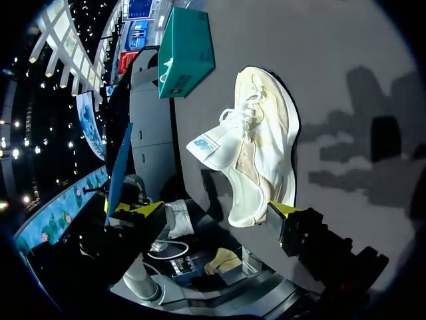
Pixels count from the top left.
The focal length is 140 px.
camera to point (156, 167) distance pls 240.7 cm.
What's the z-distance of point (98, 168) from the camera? 445.1 cm.
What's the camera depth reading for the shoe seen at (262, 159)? 19.0 cm.
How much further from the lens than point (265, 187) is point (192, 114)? 45.4 cm.
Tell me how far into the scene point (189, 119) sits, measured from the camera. 69.4 cm.
